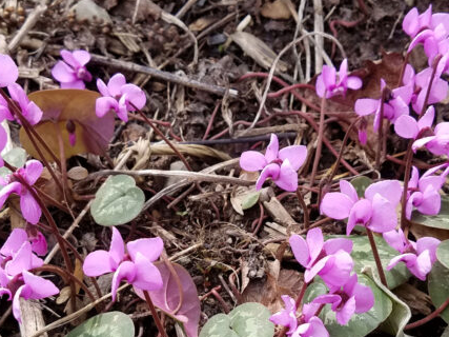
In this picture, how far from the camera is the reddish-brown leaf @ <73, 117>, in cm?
43.5

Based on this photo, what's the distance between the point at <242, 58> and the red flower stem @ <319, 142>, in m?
0.096

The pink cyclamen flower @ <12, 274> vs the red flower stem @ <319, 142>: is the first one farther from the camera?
No.

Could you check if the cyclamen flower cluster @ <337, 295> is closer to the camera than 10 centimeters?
No.

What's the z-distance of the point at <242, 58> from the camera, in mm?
507

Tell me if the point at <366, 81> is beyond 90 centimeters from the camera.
No.

